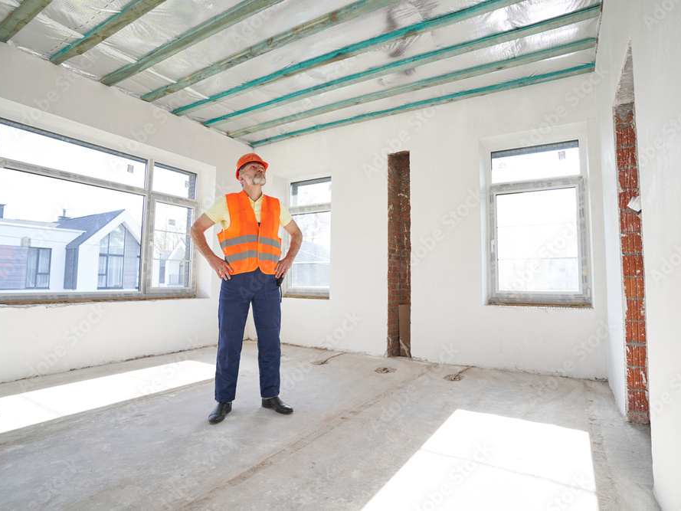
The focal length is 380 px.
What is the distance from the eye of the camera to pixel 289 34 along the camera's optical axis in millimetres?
3193

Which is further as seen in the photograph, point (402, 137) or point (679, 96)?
point (402, 137)

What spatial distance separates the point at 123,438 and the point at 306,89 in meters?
3.54

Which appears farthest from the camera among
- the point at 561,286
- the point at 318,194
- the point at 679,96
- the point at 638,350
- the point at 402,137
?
the point at 318,194

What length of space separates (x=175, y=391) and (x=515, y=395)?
2725 mm

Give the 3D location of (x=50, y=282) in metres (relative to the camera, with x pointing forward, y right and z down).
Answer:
(3.91, -2.85, 0.27)

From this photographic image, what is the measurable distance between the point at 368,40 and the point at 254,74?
4.18ft

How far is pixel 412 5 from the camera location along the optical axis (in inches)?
112

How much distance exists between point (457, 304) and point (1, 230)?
173 inches

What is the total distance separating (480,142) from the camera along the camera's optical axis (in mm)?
4092

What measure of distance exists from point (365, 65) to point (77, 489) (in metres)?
3.73

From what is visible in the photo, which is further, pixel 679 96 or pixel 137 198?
pixel 137 198

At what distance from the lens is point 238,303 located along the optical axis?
2.59m

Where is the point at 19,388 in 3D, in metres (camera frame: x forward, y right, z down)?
(3.24, -2.61, 1.08)

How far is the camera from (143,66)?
12.0 feet

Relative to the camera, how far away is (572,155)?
149 inches

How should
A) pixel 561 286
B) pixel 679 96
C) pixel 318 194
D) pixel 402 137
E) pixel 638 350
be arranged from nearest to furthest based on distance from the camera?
pixel 679 96
pixel 638 350
pixel 561 286
pixel 402 137
pixel 318 194

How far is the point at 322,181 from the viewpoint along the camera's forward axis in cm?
553

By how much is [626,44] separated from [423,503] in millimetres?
2457

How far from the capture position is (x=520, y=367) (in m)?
3.70

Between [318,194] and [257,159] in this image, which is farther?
[318,194]

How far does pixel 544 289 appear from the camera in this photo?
3814mm

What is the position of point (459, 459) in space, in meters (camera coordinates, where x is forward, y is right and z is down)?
(1.96, 0.61, 1.05)
